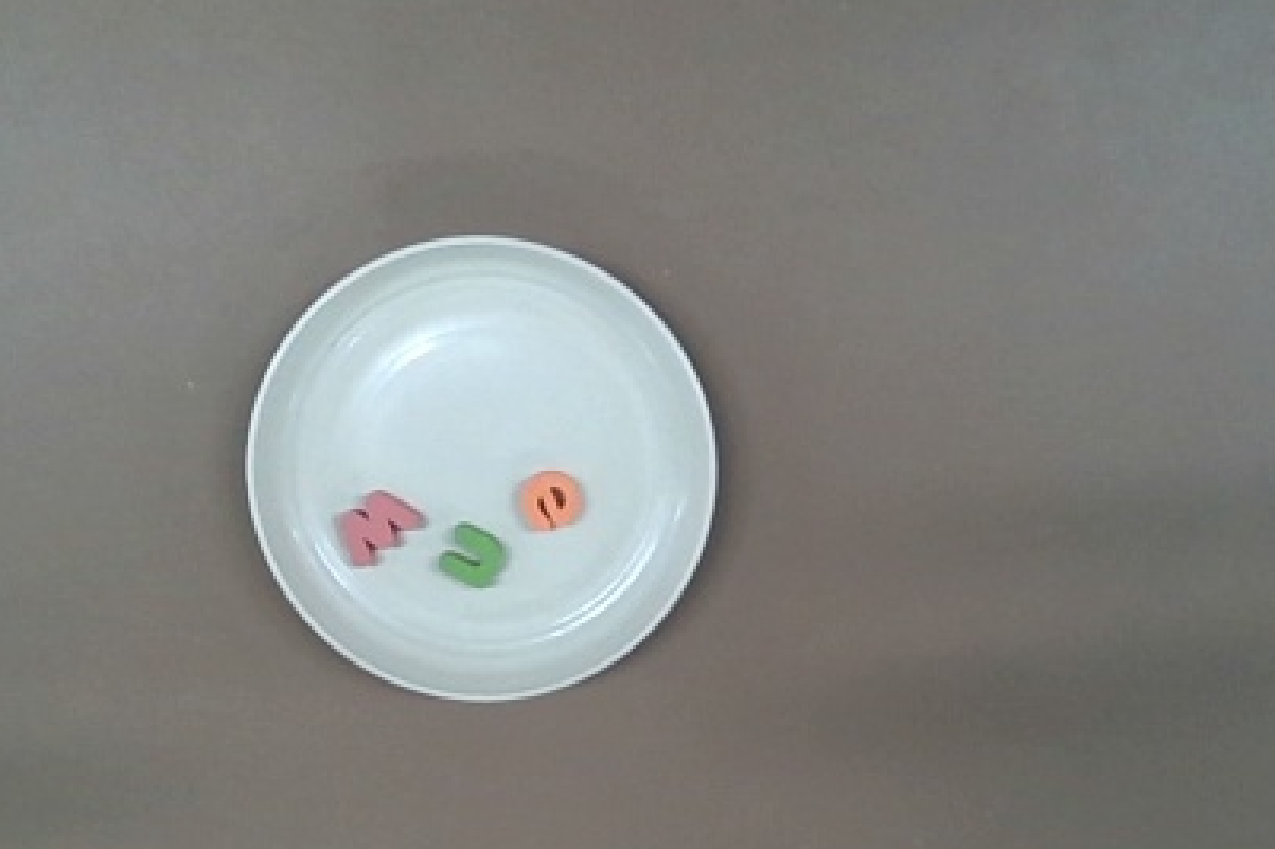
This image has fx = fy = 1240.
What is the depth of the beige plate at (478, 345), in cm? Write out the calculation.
Real span ≈ 19.9 cm
Opposite edges: (246, 469), (716, 469)
Span in pixels = 716 − 246 = 470 px
Distance from the camera = focal length × real span / span in pixels = 1240 × 19.9 / 470 = 52.5 cm
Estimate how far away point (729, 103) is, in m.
0.513
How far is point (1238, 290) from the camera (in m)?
0.523
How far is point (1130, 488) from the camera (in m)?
0.540
